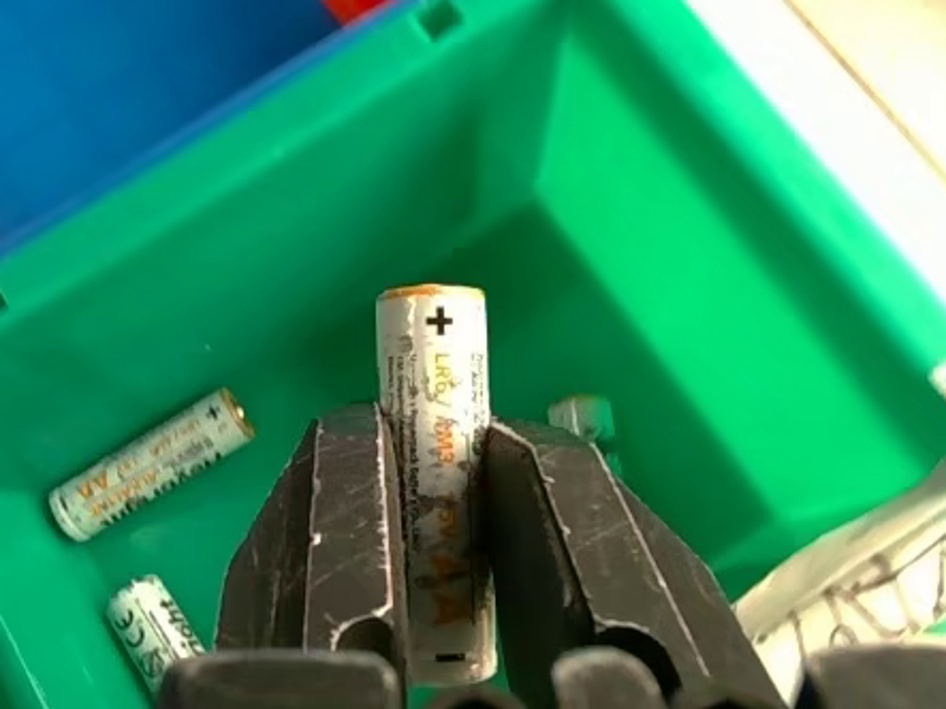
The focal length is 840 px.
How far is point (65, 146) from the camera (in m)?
0.245
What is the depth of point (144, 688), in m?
0.198
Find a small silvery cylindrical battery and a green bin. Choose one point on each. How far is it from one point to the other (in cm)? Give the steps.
Small silvery cylindrical battery: pixel (210, 428), depth: about 20.7 cm
Green bin: pixel (534, 135), depth: about 18.8 cm
Difference in the image plane: about 10.1 cm
Depth difference = 20.7 - 18.8 = 1.9 cm
Total distance = sqrt(difference in the image plane^2 + depth difference^2) = sqrt(10.1^2 + 1.9^2) = 10.3 cm
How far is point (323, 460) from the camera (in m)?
0.084
